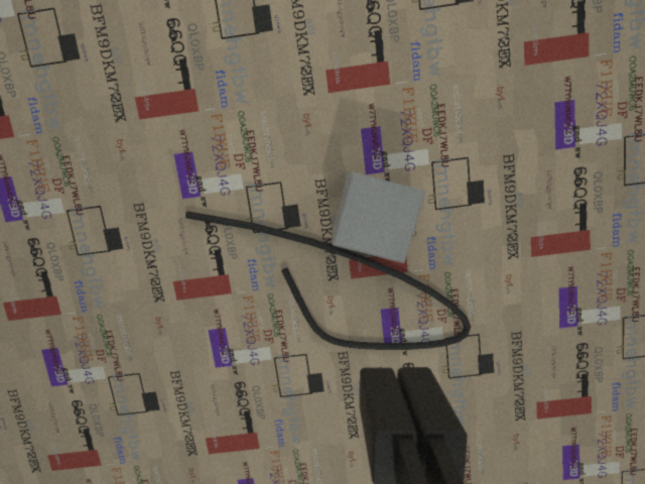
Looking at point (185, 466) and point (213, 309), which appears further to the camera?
point (185, 466)

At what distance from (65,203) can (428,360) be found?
361 mm

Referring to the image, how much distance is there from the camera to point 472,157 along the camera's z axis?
341 mm

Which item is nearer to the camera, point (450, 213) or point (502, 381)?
point (450, 213)

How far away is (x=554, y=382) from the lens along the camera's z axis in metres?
0.378

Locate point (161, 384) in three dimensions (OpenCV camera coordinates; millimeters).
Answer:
(-156, 138, 385)

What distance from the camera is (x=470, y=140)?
33.8 centimetres

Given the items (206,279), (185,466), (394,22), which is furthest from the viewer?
(185,466)

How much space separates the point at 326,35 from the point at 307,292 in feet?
0.720

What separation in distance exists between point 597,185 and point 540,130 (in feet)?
0.229

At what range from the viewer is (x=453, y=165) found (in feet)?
1.123

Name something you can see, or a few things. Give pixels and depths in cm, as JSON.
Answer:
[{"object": "cube", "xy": [377, 217], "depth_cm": 29.5}]

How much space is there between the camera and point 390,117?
33.6 cm

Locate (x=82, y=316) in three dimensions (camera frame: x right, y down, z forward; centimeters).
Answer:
(-22.5, 6.9, 37.3)

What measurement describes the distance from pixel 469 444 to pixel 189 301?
0.998 ft

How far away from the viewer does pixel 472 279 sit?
36.1cm

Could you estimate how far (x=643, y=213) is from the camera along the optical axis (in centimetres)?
34.7

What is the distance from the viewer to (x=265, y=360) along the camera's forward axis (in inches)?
14.90
